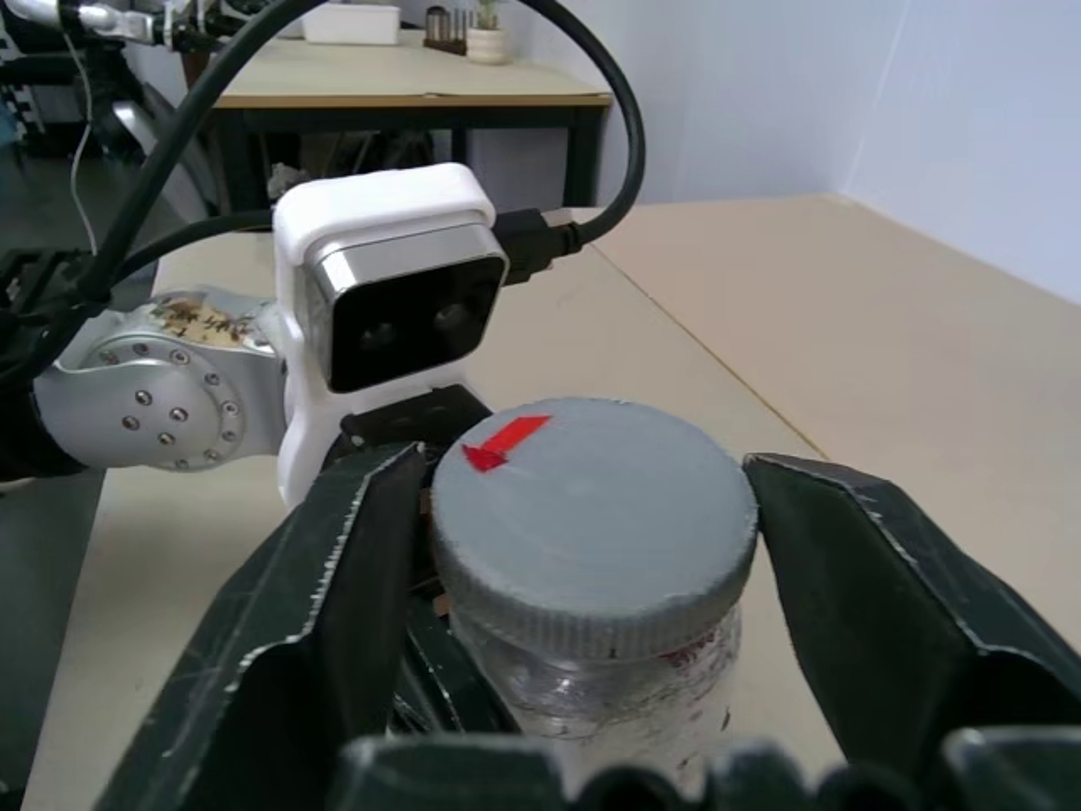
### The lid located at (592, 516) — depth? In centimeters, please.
That's 9.3cm.

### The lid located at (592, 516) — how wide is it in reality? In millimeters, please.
Probably around 44mm.

